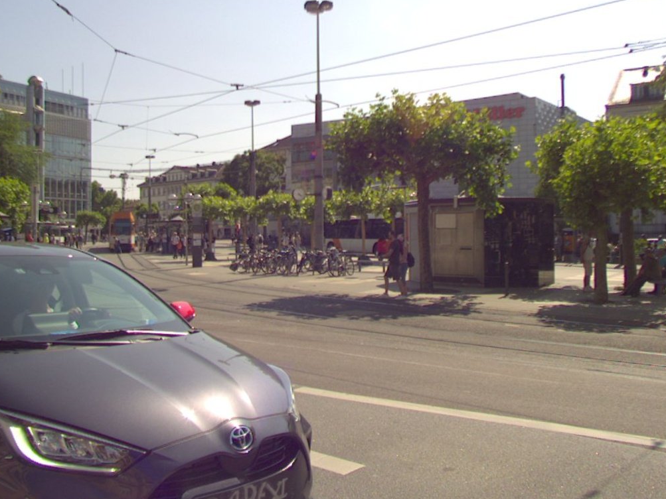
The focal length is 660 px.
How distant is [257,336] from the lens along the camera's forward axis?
12011mm

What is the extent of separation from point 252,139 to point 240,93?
3866cm

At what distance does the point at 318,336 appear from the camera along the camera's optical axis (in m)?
12.4

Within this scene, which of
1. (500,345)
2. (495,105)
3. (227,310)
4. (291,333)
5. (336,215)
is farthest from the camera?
(495,105)

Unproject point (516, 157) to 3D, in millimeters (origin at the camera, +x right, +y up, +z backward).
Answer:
(4980, 2464, -18649)

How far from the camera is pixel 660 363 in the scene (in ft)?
33.5

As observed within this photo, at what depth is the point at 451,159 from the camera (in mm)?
18052

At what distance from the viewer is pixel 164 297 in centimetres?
2112

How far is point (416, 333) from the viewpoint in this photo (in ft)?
43.4

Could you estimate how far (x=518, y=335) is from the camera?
1302 cm

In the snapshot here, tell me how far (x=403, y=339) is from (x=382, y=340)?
1.26ft

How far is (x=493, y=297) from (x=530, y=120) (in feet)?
173

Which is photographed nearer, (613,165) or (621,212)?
(613,165)

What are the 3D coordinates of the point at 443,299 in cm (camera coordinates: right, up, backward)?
(316, -140, -1970)

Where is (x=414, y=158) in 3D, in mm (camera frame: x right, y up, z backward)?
(2212, 2432, -18443)

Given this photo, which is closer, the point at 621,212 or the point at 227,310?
the point at 227,310

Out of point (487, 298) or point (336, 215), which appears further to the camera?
point (336, 215)

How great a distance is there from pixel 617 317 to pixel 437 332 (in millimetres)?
4843

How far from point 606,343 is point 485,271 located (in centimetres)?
927

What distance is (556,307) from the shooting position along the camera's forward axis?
17547mm

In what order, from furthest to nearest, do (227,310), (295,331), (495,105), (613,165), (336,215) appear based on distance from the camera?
(495,105)
(336,215)
(227,310)
(613,165)
(295,331)

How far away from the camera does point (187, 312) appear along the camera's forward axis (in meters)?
16.9

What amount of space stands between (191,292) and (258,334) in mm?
11799
